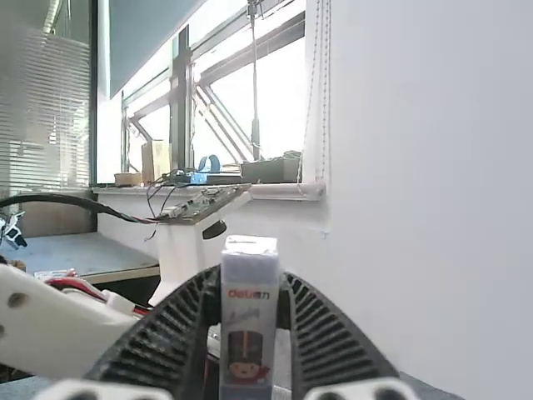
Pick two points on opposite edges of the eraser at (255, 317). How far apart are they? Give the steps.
Actual size ~ 1.7 cm
Edge pixels: (221, 317), (276, 318)
Size in the image = sqrt((276 - 221)**2 + (318 - 317)**2) = 55 px
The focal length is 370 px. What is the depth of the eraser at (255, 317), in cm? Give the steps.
Distance = focal length * actual size / size in the image = 370 * 1.7 / 55 = 11.4 cm
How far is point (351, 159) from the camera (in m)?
0.649
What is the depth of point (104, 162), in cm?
247.6
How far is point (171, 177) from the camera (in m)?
1.270
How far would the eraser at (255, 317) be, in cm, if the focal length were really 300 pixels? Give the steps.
Distance = focal length * actual size / size in the image = 300 * 1.7 / 55 = 9.3 cm
